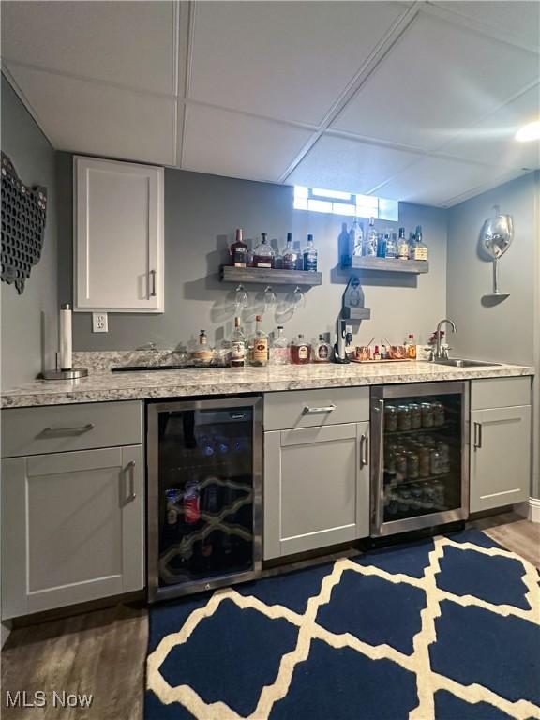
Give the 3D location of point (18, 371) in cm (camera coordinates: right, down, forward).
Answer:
(-110, 5, 146)

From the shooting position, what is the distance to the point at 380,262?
2471 mm

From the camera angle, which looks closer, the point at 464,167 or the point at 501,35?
the point at 501,35

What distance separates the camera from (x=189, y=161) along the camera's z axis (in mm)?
2012

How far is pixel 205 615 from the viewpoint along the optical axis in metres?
1.40

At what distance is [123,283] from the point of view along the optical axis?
6.58 feet

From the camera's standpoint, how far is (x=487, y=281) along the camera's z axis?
2.45m

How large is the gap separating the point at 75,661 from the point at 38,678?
0.35 ft

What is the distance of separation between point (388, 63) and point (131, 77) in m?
1.02

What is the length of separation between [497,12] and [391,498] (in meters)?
2.12

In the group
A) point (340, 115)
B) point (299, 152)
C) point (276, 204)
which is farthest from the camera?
point (276, 204)

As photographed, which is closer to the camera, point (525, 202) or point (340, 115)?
point (340, 115)

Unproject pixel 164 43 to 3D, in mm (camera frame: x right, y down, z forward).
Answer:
(-377, -1131, 1197)

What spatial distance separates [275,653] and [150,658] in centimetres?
45

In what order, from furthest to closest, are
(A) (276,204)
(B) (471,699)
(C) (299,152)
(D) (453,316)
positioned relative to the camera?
(D) (453,316), (A) (276,204), (C) (299,152), (B) (471,699)

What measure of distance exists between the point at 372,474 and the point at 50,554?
1.49m

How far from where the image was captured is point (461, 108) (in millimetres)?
1558

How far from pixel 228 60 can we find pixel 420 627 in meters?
2.33

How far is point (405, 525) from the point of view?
186 centimetres

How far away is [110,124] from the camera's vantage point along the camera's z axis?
5.37 ft

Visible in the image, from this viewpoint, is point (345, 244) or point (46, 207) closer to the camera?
point (46, 207)

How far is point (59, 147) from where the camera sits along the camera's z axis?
1.85 meters

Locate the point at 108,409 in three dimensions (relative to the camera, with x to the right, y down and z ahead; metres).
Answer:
(-0.65, 0.20, 1.35)
